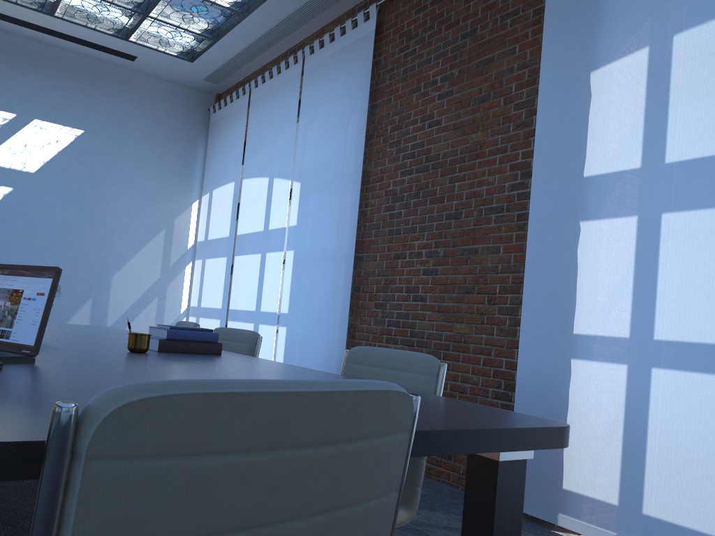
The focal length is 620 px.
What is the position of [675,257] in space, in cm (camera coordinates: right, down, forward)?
(152, -17, 296)

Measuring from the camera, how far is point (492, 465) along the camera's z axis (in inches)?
56.8

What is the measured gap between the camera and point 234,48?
6989 millimetres

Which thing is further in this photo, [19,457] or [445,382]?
[445,382]

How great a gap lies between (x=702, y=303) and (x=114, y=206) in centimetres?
686

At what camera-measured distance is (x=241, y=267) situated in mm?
7021

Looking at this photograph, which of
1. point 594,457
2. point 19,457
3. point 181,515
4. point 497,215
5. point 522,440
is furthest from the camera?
point 497,215

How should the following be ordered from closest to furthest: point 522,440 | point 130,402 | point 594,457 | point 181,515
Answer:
point 130,402 → point 181,515 → point 522,440 → point 594,457

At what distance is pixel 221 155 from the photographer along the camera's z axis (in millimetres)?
7899

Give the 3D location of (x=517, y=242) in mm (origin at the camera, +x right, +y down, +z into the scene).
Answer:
(1000, -313, 3860)

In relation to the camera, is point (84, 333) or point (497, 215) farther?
point (497, 215)

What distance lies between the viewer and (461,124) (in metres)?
4.40

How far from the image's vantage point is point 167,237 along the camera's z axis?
8162mm

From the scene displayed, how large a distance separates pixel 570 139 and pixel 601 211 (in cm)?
49

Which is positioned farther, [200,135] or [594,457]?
[200,135]

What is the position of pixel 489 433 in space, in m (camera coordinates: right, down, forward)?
(0.27, 0.29, 1.29)

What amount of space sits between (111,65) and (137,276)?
8.70 ft

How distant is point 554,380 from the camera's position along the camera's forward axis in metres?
3.44

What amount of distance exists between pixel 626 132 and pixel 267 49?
15.8 ft

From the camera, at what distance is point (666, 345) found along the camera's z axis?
2.95 m

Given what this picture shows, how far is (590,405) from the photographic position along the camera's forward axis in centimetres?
324

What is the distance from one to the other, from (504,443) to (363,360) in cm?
119

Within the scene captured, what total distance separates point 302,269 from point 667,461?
3.73 meters
